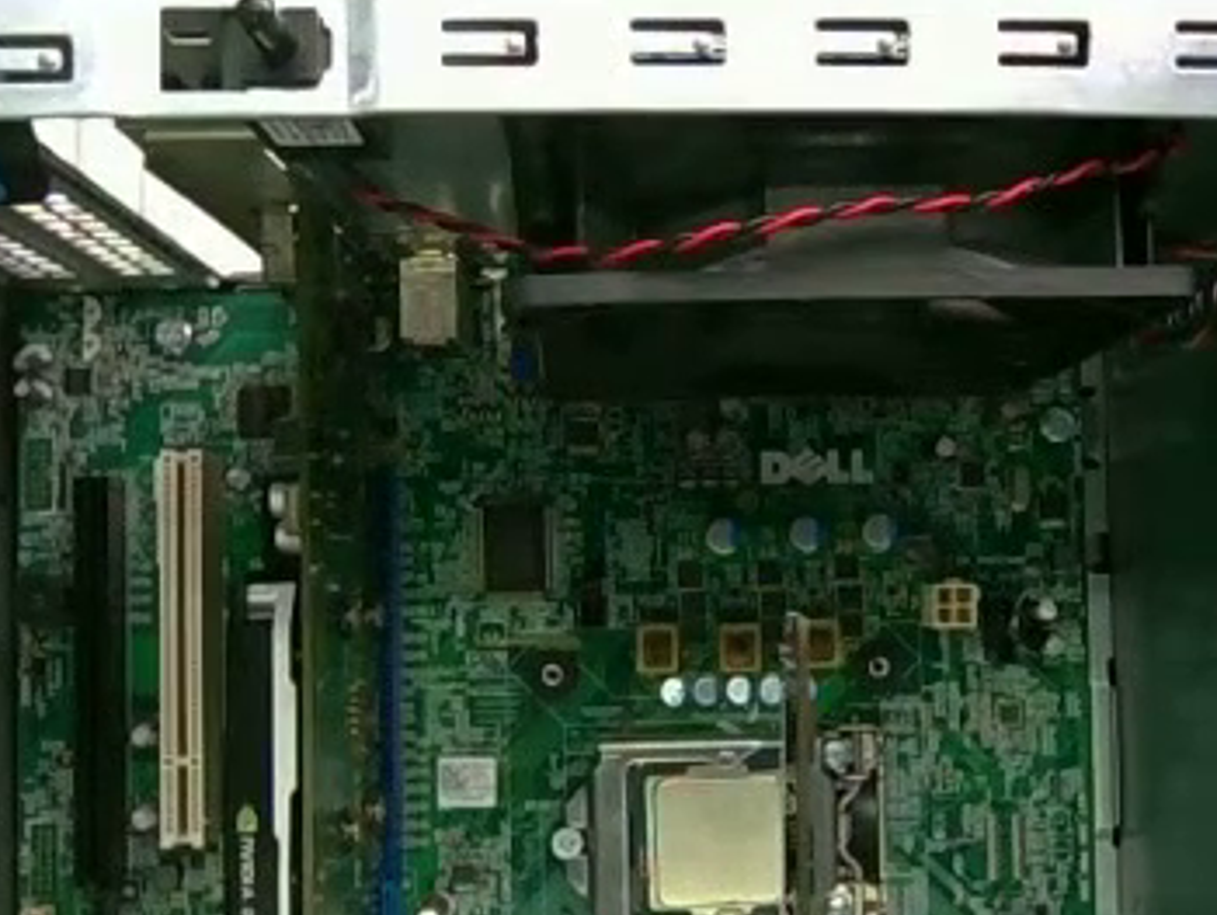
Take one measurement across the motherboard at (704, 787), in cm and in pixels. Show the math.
True span: about 24.1 cm
Opposite edges: (22, 800), (1086, 781)
Span in the image = sqrt((1086 - 22)^2 + (800 - 781)^2) = 1064 px
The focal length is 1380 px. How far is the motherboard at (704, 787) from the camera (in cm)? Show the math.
Distance from the camera = focal length * true span / span in the image = 1380 * 24.1 / 1064 = 31.3 cm
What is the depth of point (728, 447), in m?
0.317
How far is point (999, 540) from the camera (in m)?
0.321
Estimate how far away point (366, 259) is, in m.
0.285
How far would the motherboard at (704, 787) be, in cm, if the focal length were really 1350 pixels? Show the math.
Distance from the camera = focal length * true span / span in the image = 1350 * 24.1 / 1064 = 30.6 cm
